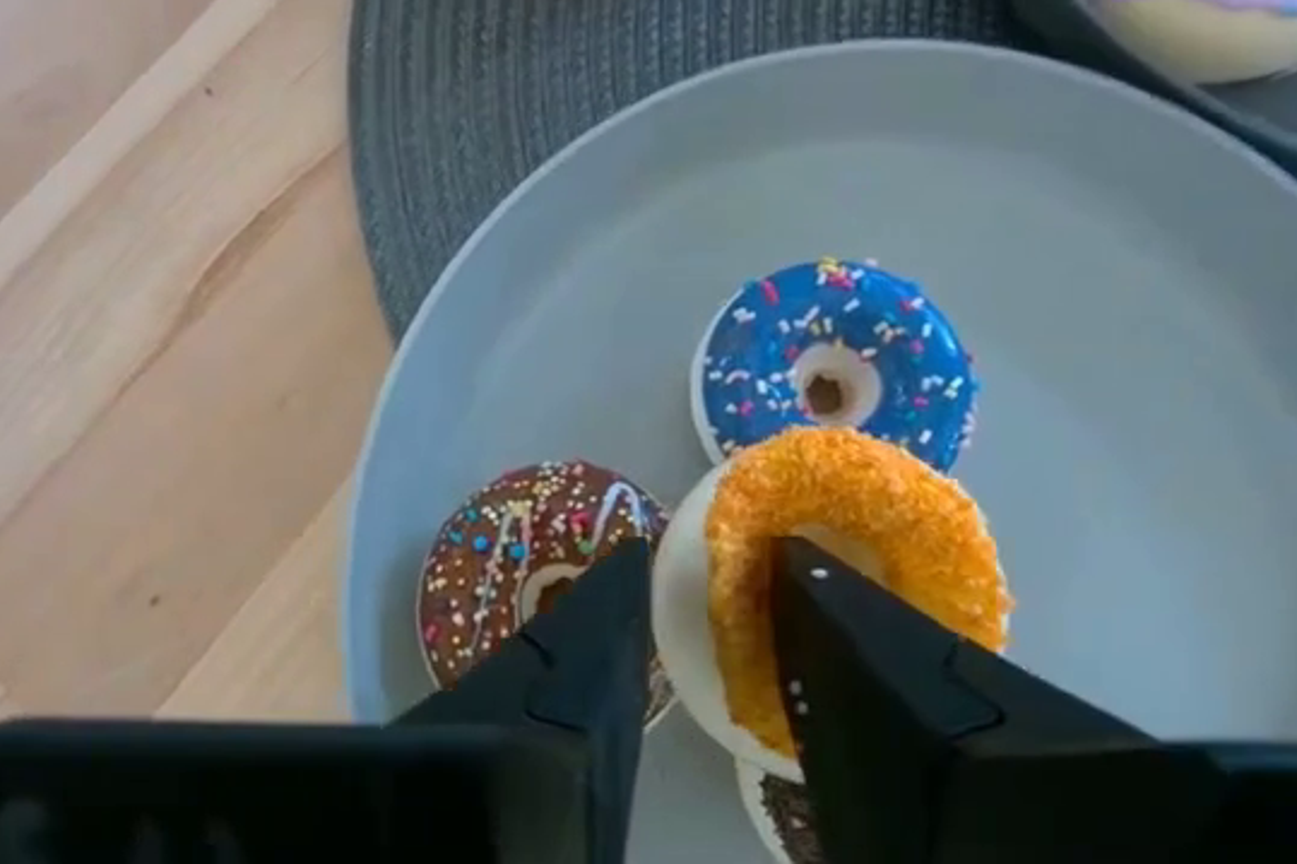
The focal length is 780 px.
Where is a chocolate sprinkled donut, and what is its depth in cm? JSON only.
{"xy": [516, 564], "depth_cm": 12.2}
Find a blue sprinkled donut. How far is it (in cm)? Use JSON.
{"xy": [833, 359], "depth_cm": 13.2}
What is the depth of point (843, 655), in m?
0.075
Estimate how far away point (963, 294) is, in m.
0.152
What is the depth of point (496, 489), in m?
0.126
